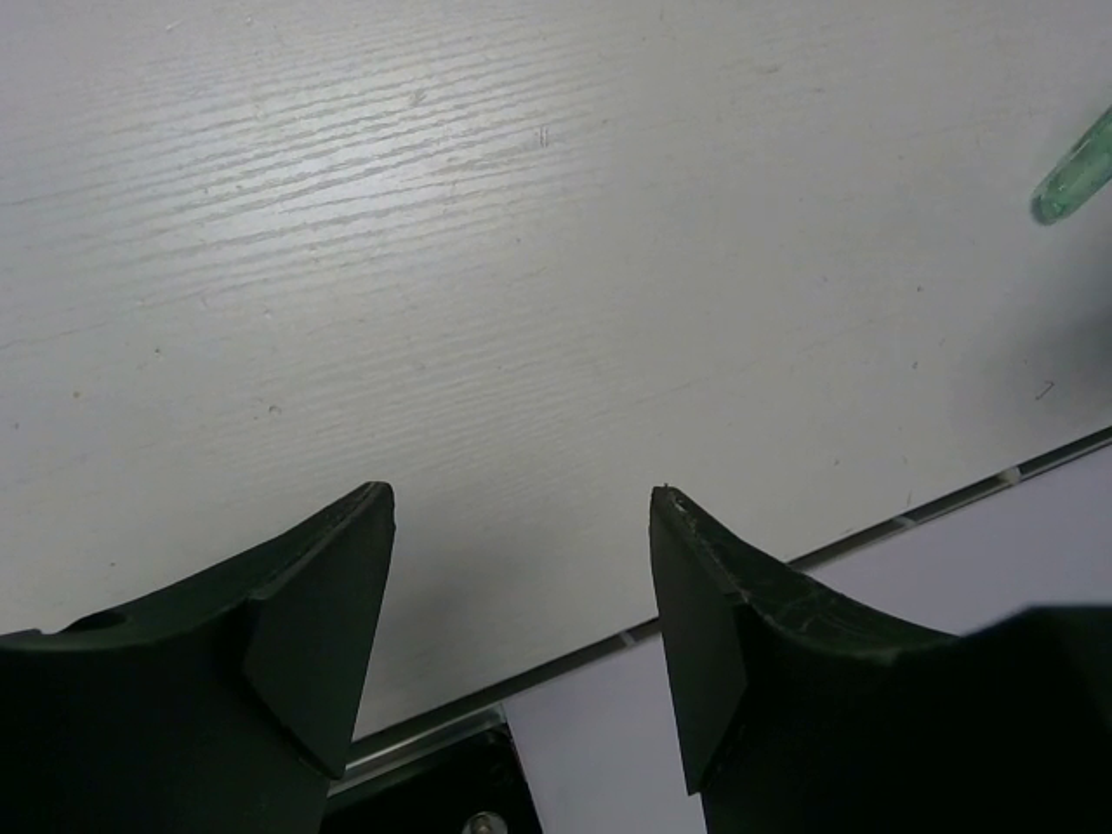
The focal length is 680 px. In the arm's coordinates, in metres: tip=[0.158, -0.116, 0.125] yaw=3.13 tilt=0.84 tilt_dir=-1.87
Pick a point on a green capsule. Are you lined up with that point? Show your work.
Green capsule: pixel (1083, 172)
Going straight down, the gripper lands at: (440, 440)
Error right in the image ≈ 0.313 m
Error up in the image ≈ 0.121 m
Image right, in the arm's axes = (cos(yaw), sin(yaw)) = (cos(3.13), sin(3.13)) = (-1.000, 0.012)
Image up, in the arm's axes = (-sin(yaw), cos(yaw)) = (-0.012, -1.000)
Move = error right × image right + error up × image up = 0.313 × (-1.000, 0.012) + 0.121 × (-0.012, -1.000) = (-0.314, -0.117) m
New position = tip + move = (0.158, -0.116) + (-0.314, -0.117) = (-0.156, -0.233) m
Distance to move = √((-0.314)² + (-0.117)²) = 0.335 m
Lined up (within 0.02 m)? 0.335 ≥ 0.02, so no
